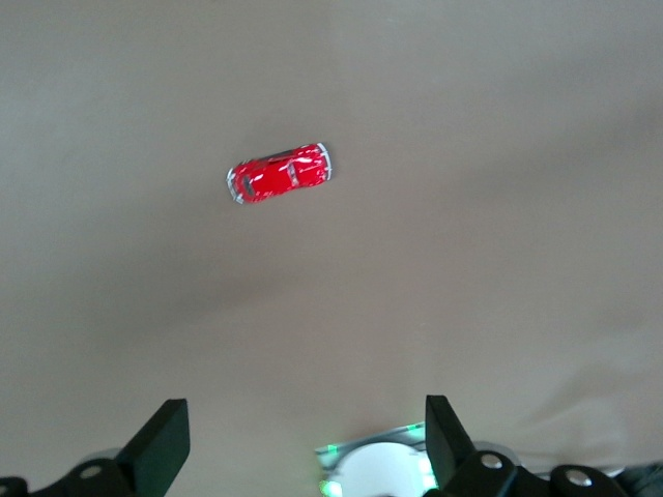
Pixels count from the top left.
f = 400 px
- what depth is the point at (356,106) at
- 445 millimeters
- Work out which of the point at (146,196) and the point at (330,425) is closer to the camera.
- the point at (146,196)
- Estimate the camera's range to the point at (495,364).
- 610 millimeters
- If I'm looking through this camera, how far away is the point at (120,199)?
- 459 millimeters
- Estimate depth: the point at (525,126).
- 470 millimeters
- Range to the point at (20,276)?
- 483 millimeters
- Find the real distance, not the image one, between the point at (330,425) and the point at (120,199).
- 441 millimeters
